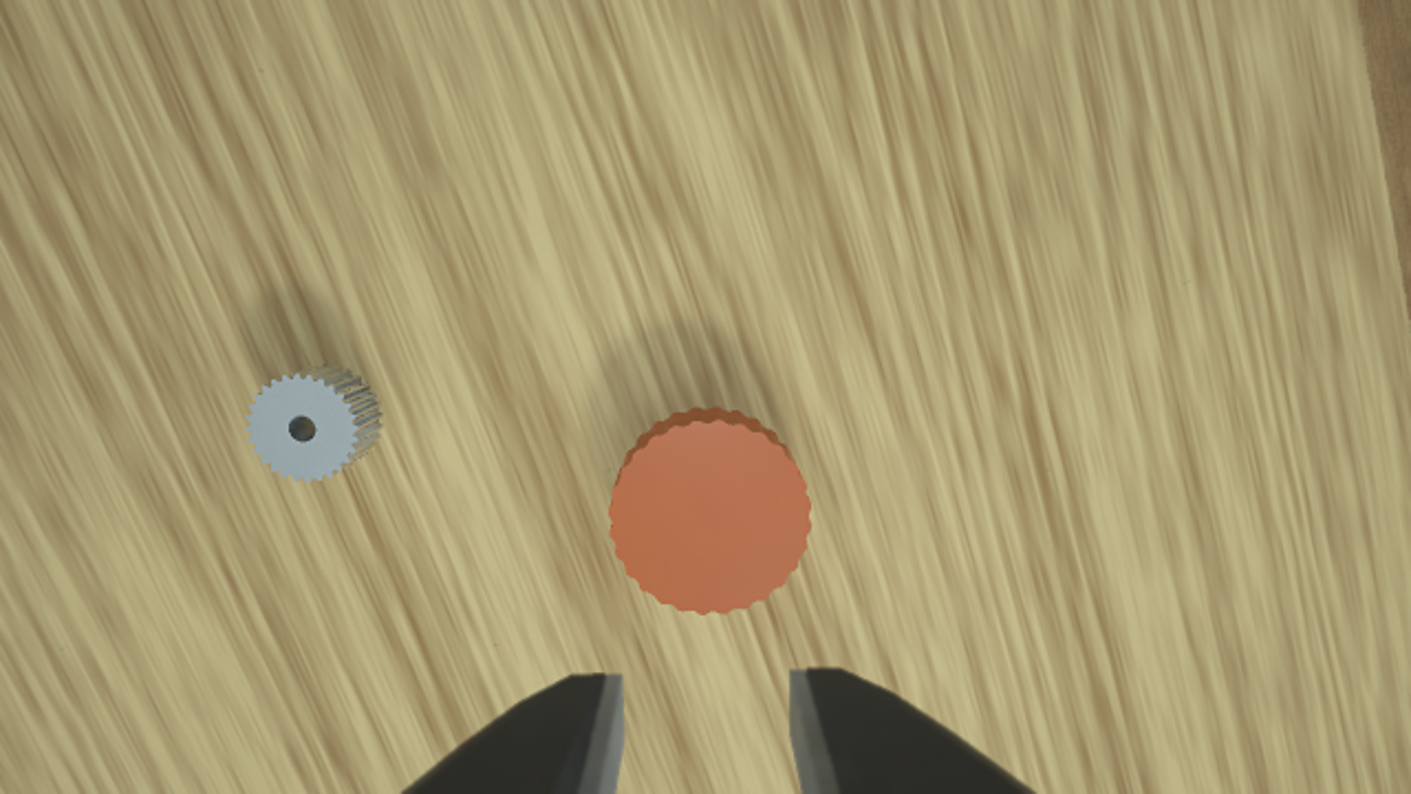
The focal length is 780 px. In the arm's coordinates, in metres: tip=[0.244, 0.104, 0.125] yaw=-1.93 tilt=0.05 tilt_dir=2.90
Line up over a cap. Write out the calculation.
Cap: pixel (708, 512)
Where the gripper would land: (699, 481)
Error right in the image ≈ 0.002 m
Error up in the image ≈ -0.009 m
Image right, in the arm's axes = (cos(yaw), sin(yaw)) = (cos(-1.93), sin(-1.93)) = (-0.352, -0.936)
Image up, in the arm's axes = (-sin(yaw), cos(yaw)) = (0.936, -0.352)
Move = error right × image right + error up × image up = 0.002 × (-0.352, -0.936) + (-0.009) × (0.936, -0.352) = (-0.009, 0.001) m
Target = tip + move = (0.244, 0.104) + (-0.009, 0.001) = (0.235, 0.105) m
Length of the move = √((-0.009)² + 0.001²) = 0.009 m
Lined up before the move (within 0.02 m)? 0.009 < 0.02, so yes
